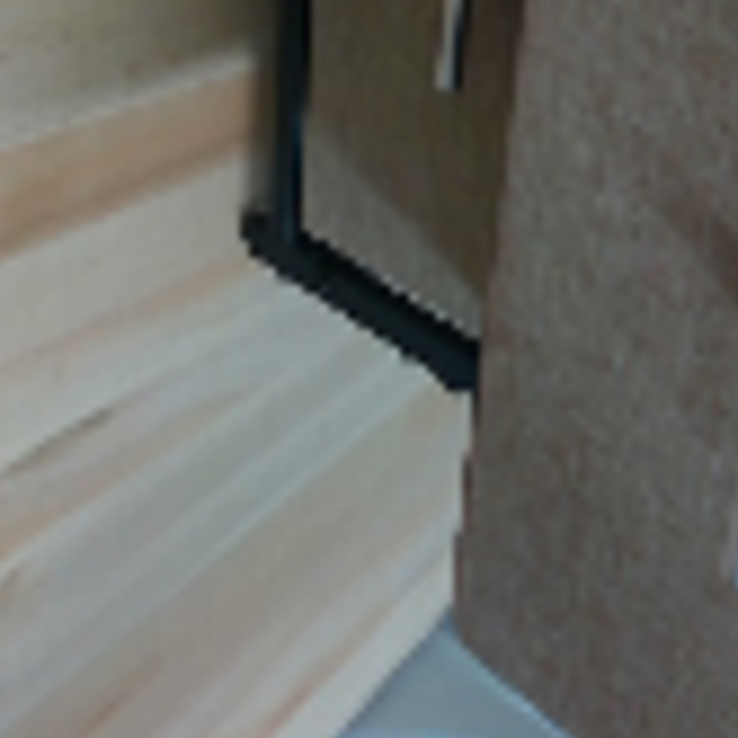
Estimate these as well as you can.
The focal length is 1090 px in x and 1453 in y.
In the real scene, the spot at (x=617, y=155) and the spot at (x=697, y=680) are separated by 11.6 cm, point to point.
Relative to the camera, the spot at (x=617, y=155) sits at a depth of 30.4 cm.
Looking at the spot at (x=475, y=57) and the spot at (x=697, y=680), the one further back is the spot at (x=475, y=57).
Taking depth into account, the spot at (x=493, y=466) and the spot at (x=440, y=253) are 16.7 cm apart.
